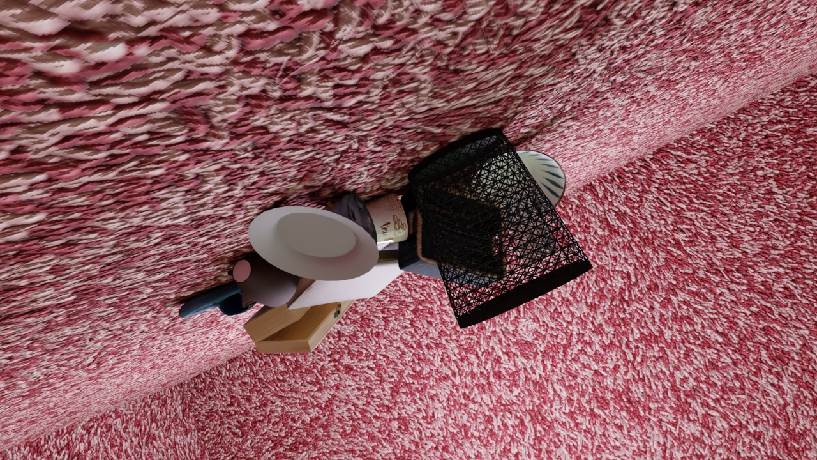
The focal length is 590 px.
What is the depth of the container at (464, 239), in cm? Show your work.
Edge pixels: (398, 256), (503, 256)
Actual size: about 18.5 cm
Size in the image = 503 - 398 = 105 px
Depth = focal length * actual size / size in the image = 590 * 18.5 / 105 = 104.0 cm
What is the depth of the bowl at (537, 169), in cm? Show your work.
Edge pixels: (472, 181), (566, 179)
Actual size: about 17.5 cm
Size in the image = sqrt((566 - 472)^2 + (181 - 179)^2) = 94 px
Depth = focal length * actual size / size in the image = 590 * 17.5 / 94 = 109.8 cm
